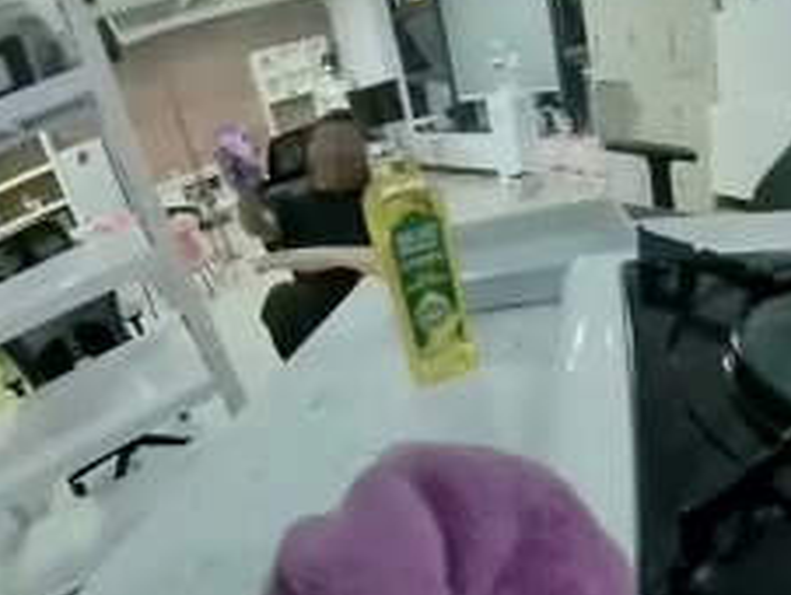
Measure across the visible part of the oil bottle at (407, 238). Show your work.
Real span ~ 15.5 cm
Edge pixels: (389, 162), (442, 379)
Apparent span = sqrt((442 - 389)**2 + (379 - 162)**2) = 223 px
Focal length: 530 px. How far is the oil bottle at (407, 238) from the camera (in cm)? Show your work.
Distance = focal length * real span / apparent span = 530 * 15.5 / 223 = 36.8 cm
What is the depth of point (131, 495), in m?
1.901
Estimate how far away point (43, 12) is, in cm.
94.3
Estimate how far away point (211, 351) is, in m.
1.292
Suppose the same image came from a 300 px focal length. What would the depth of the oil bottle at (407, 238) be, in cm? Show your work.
Distance = focal length * real span / apparent span = 300 * 15.5 / 223 = 20.9 cm
